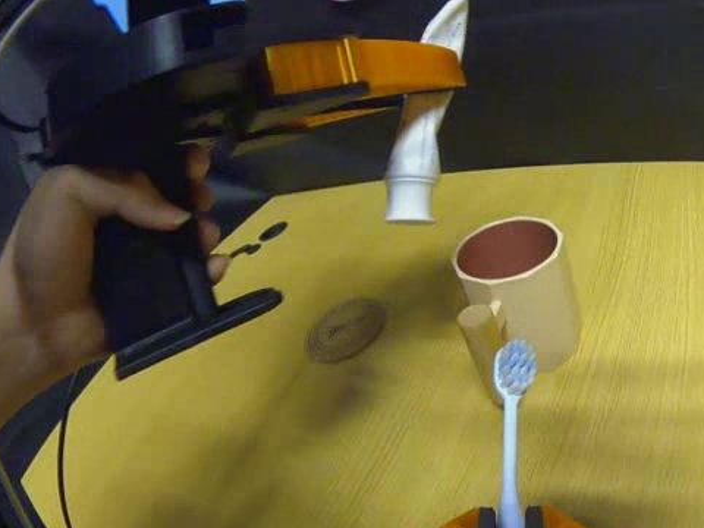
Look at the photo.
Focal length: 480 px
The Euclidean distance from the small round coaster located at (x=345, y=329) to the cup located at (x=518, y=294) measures 9.3 in.
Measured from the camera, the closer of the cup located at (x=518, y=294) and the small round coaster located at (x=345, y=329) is the cup.
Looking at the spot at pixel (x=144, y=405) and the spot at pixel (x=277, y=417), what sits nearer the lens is the spot at pixel (x=277, y=417).
